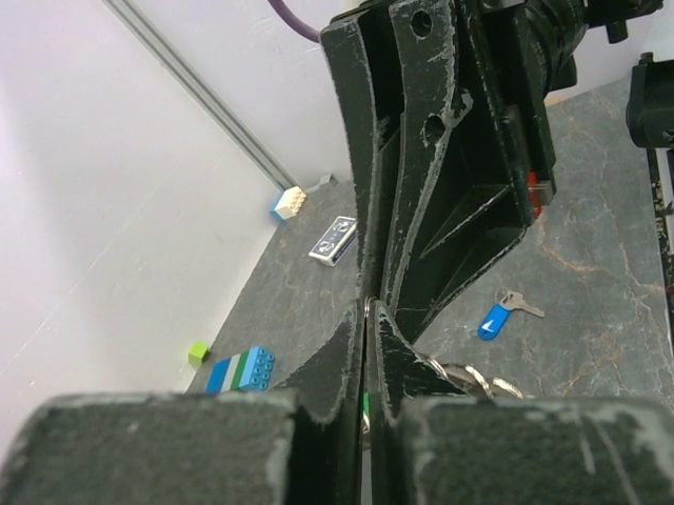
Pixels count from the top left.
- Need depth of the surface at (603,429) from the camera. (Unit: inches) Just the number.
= 1.2
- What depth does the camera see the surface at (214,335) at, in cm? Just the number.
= 86.2
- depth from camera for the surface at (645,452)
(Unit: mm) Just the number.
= 29
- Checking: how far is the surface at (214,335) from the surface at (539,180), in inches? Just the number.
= 30.4
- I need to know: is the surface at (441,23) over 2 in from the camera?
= Yep
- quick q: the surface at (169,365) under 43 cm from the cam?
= Nope
